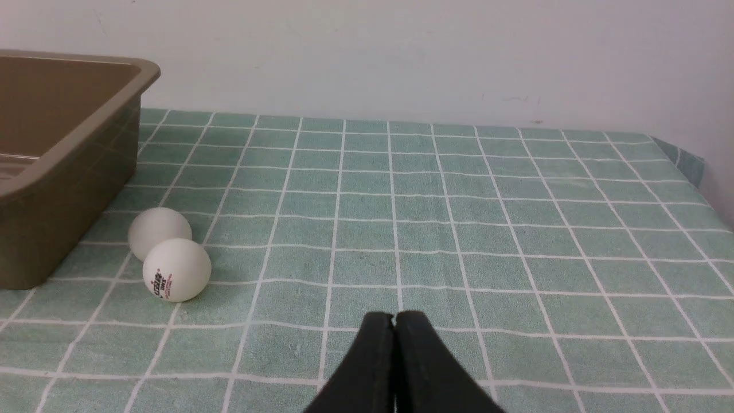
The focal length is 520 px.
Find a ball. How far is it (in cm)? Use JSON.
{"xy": [176, 265], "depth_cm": 32.3}
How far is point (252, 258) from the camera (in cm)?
38.4
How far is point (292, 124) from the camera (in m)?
0.58
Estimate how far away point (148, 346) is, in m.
0.31
